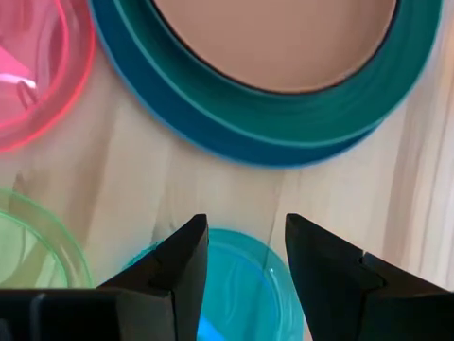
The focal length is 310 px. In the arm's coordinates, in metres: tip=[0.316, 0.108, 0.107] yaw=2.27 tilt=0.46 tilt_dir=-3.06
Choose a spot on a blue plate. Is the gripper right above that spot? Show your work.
Blue plate: pixel (235, 147)
Where the gripper would land: (191, 198)
Error right in the image ≈ 0.027 m
Error up in the image ≈ 0.037 m
Image right, in the arm's axes = (cos(yaw), sin(yaw)) = (cos(2.27), sin(2.27)) = (-0.644, 0.765)
Image up, in the arm's axes = (-sin(yaw), cos(yaw)) = (-0.765, -0.644)
Move = error right × image right + error up × image up = 0.027 × (-0.644, 0.765) + 0.037 × (-0.765, -0.644) = (-0.046, -0.003) m
Target = tip + move = (0.316, 0.108) + (-0.046, -0.003) = (0.270, 0.105) m
Length of the move = √((-0.046)² + (-0.003)²) = 0.046 m
Lined up (within 0.02 m)? 0.046 ≥ 0.02, so no
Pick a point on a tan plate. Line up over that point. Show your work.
Tan plate: pixel (288, 45)
Where the gripper would land: (191, 198)
Error right in the image ≈ 0.072 m
Error up in the image ≈ 0.116 m
Image right, in the arm's axes = (cos(yaw), sin(yaw)) = (cos(2.27), sin(2.27)) = (-0.644, 0.765)
Image up, in the arm's axes = (-sin(yaw), cos(yaw)) = (-0.765, -0.644)
Move = error right × image right + error up × image up = 0.072 × (-0.644, 0.765) + 0.116 × (-0.765, -0.644) = (-0.135, -0.020) m
Target = tip + move = (0.316, 0.108) + (-0.135, -0.020) = (0.181, 0.088) m
Length of the move = √((-0.135)² + (-0.020)²) = 0.136 m
Lined up before the move (within 0.02 m)? 0.136 ≥ 0.02, so no
